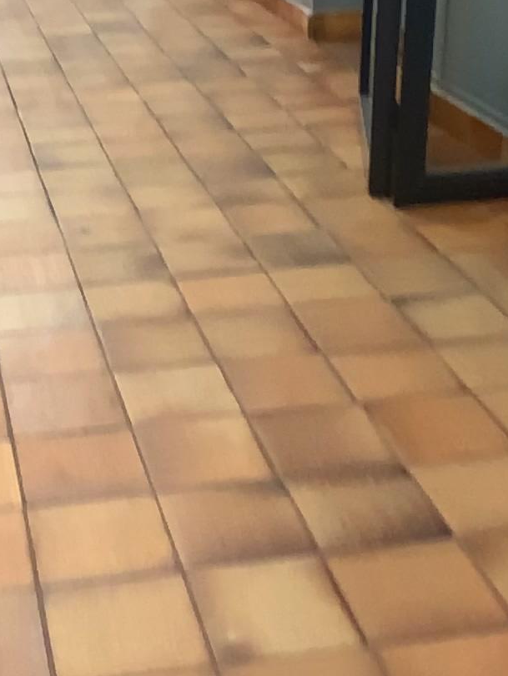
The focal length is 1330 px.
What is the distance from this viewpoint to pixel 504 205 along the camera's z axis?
13.2 ft

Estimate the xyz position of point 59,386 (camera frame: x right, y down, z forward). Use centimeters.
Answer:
(-43, 11, 296)

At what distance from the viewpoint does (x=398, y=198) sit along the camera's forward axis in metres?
3.94

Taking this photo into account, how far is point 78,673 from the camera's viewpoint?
6.91ft

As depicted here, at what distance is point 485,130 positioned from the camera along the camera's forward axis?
4334 mm

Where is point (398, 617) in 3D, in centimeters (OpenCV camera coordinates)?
(23, 45, 226)

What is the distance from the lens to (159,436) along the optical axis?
2772 millimetres

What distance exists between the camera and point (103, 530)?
96.7 inches

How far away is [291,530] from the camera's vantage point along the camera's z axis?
2.48 m

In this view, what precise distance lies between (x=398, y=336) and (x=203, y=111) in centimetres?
193

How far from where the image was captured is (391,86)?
3805mm

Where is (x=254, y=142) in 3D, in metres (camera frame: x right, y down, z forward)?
(0.00, -0.68, 4.60)

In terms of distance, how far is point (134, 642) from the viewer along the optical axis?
2179mm
